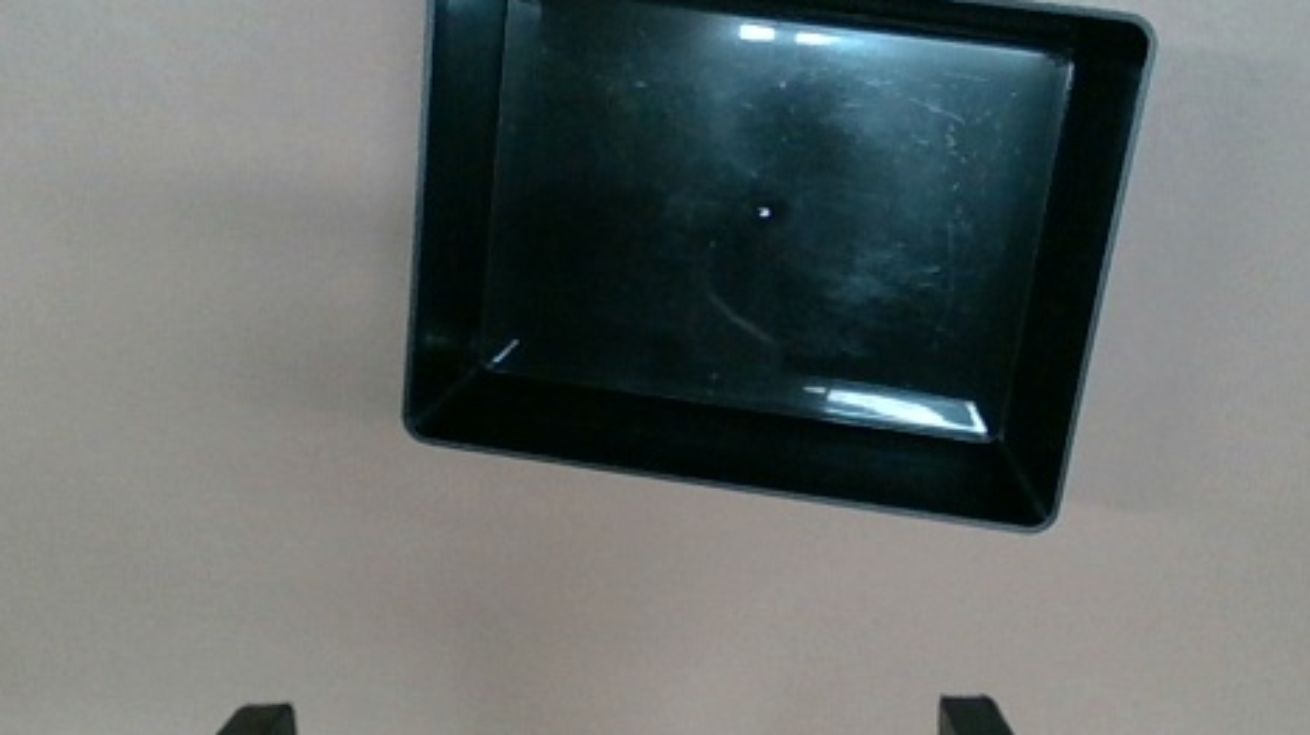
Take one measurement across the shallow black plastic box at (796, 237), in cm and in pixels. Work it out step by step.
Physical size: about 32.7 cm
Opposite edges: (422, 193), (1104, 275)
Size in pixels = sqrt((1104 - 422)^2 + (275 - 193)^2) = 687 px
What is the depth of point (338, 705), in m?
0.695
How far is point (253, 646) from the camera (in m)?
0.693
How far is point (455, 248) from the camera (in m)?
0.570
